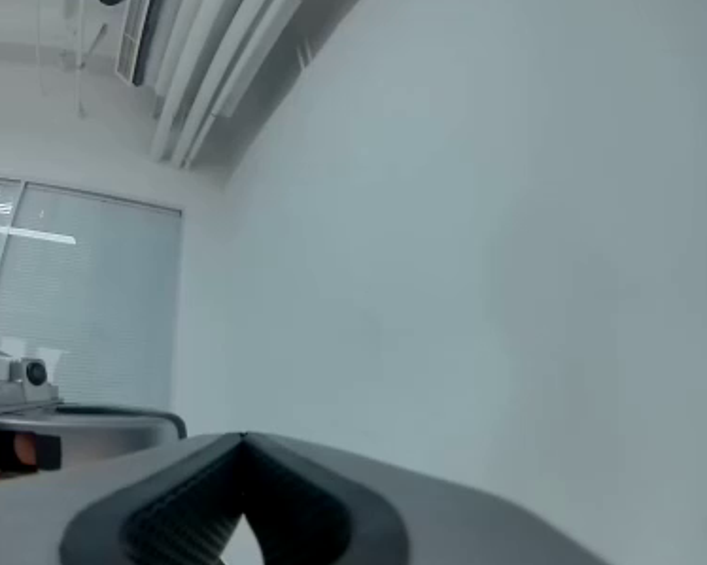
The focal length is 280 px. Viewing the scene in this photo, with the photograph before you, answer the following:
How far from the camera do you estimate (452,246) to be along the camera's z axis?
2.161 feet

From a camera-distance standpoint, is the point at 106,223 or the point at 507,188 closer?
the point at 507,188

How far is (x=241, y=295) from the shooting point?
1384 mm

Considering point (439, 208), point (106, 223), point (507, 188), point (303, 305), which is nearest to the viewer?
point (507, 188)

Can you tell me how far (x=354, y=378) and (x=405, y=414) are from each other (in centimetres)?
18.2

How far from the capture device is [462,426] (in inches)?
22.48

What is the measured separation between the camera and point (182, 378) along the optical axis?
1.323 m

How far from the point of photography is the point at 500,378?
54.4 centimetres

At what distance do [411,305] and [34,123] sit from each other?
234.5cm

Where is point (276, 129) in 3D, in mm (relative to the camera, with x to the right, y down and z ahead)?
(-353, -795, 1345)

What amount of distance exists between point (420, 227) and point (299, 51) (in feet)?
4.163

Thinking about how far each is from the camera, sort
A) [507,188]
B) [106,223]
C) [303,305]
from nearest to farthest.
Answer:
[507,188], [303,305], [106,223]

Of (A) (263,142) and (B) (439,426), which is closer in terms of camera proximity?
(B) (439,426)

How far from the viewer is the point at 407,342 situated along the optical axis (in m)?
0.703

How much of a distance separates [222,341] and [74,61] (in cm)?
232.4

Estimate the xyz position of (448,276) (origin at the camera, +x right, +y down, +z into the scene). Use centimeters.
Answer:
(21.2, -1.3, 65.5)

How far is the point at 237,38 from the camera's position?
3.378ft

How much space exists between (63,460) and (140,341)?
1.521 meters

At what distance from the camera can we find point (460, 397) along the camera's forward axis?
0.589 metres

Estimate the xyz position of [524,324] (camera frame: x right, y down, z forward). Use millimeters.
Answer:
(323, 73, 532)

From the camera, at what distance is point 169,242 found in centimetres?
146.8

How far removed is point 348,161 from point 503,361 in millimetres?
738
